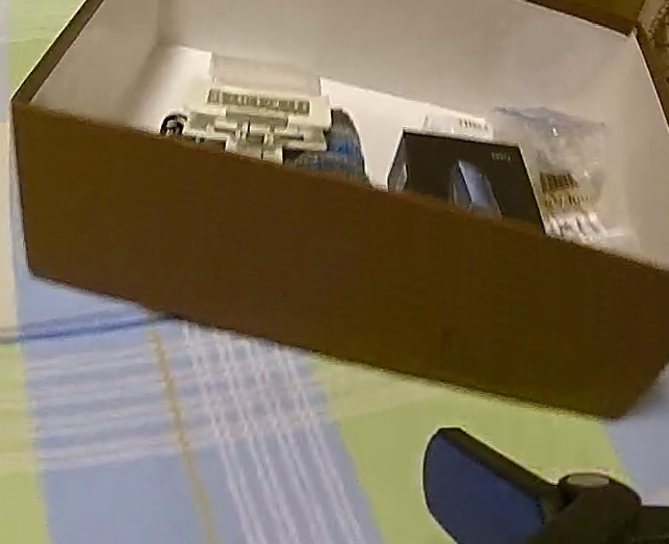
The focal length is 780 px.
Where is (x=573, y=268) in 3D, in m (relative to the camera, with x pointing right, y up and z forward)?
(0.106, 0.001, 0.330)

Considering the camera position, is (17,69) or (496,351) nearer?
(496,351)

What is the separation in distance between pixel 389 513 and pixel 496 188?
198mm

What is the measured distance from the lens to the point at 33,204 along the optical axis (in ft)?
1.138

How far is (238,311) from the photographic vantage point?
15.12 inches

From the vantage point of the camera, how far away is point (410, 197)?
0.316 meters

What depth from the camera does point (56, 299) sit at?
0.388 metres

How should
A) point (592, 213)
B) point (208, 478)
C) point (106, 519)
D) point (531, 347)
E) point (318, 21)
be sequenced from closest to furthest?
point (106, 519), point (208, 478), point (531, 347), point (592, 213), point (318, 21)

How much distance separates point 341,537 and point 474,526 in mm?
232

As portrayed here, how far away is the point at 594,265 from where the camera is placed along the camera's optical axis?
32.7cm

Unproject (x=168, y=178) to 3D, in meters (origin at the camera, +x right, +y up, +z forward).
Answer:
(-0.071, 0.040, 0.324)

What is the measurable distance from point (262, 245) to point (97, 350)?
0.342 ft

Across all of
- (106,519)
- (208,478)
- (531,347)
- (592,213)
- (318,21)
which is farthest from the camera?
(318,21)

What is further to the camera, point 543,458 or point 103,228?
point 543,458

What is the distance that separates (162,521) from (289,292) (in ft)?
0.397

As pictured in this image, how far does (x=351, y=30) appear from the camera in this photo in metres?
0.524

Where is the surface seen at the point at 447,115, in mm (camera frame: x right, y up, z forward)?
(85, 112, 558)

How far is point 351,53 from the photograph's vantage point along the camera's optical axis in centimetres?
53.9

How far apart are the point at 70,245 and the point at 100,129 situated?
0.265ft

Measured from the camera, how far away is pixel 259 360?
15.50 inches

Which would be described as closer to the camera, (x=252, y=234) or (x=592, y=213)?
(x=252, y=234)

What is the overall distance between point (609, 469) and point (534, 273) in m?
0.134

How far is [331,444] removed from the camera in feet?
1.211
